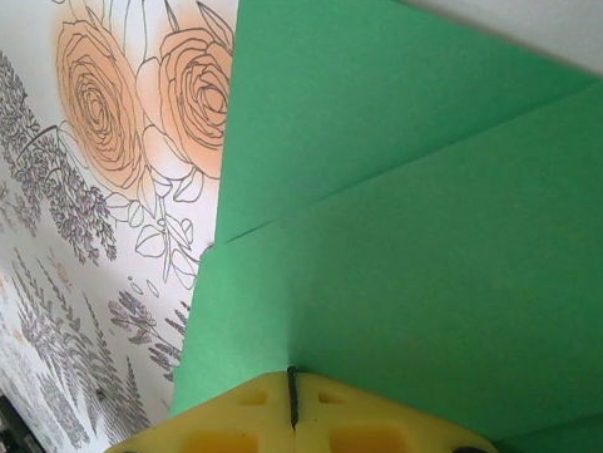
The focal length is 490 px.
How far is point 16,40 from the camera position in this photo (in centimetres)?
12.9

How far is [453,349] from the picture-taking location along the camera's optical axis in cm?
6.7

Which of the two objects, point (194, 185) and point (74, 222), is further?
point (74, 222)

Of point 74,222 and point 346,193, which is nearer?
point 346,193

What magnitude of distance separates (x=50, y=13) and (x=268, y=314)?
0.09 m

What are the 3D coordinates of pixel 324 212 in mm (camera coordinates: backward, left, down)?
(-74, -3, -2)

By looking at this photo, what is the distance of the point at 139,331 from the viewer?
0.474ft

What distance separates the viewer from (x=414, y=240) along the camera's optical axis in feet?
0.21

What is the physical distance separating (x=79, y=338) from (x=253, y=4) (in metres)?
0.17

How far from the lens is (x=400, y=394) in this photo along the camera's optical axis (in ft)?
0.25

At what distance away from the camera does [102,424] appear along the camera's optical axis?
225 millimetres

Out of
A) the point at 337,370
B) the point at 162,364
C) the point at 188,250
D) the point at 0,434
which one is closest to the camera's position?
the point at 337,370

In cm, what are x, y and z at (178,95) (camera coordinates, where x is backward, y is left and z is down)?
(-8.6, 2.2, -2.3)

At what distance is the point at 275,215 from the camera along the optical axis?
0.268ft

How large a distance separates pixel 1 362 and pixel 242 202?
1.327ft

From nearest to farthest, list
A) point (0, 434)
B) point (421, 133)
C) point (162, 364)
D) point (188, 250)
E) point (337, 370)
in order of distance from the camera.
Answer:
1. point (421, 133)
2. point (337, 370)
3. point (188, 250)
4. point (162, 364)
5. point (0, 434)

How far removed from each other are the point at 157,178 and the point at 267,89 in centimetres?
4.3

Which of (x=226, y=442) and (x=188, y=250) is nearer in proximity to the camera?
(x=226, y=442)

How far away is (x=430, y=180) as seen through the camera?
0.06 m

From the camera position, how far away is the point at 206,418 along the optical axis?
7.2 centimetres

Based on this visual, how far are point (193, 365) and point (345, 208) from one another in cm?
7.1

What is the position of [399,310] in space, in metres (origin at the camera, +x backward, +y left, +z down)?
(-0.071, -0.014, 0.012)
